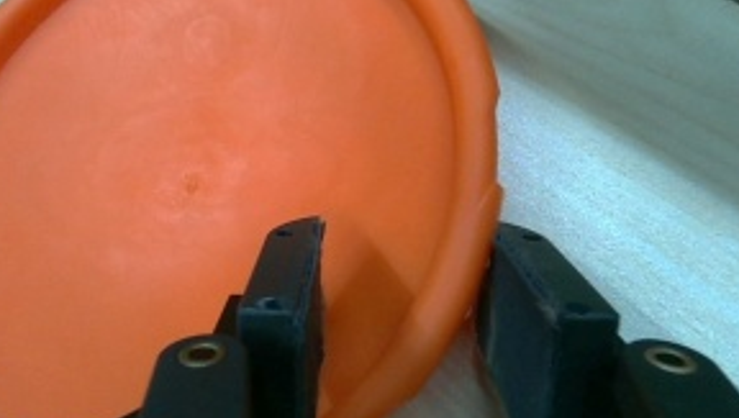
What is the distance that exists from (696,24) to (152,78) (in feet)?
0.415

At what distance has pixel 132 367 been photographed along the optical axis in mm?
99

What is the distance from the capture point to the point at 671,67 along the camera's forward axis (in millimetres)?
127

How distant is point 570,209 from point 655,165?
0.020 m

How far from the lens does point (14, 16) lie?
0.469ft

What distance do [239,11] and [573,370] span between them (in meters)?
0.105

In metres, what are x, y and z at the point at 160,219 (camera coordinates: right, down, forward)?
(-0.045, 0.002, 0.117)

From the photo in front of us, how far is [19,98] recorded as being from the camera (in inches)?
5.55

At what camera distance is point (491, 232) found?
8.7cm

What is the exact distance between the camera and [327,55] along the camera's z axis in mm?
116

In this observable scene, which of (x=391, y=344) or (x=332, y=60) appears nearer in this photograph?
(x=391, y=344)

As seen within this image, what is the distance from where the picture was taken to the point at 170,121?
5.00 inches

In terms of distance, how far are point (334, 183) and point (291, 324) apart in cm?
4.4

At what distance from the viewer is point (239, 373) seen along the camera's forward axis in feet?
0.204

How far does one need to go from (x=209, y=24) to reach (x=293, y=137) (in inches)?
1.58

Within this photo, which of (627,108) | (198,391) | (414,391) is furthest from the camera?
(627,108)

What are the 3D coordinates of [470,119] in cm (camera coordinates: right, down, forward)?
(1.6, -1.4, 9.0)

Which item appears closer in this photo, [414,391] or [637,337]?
[414,391]

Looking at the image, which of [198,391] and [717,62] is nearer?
[198,391]

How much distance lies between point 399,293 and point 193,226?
0.158 feet

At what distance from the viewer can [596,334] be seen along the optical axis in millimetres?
67

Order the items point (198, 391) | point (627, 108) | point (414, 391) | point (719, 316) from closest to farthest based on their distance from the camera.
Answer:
point (198, 391) → point (414, 391) → point (719, 316) → point (627, 108)

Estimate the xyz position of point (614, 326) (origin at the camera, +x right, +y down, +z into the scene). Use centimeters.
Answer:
(2.9, 1.4, 6.6)
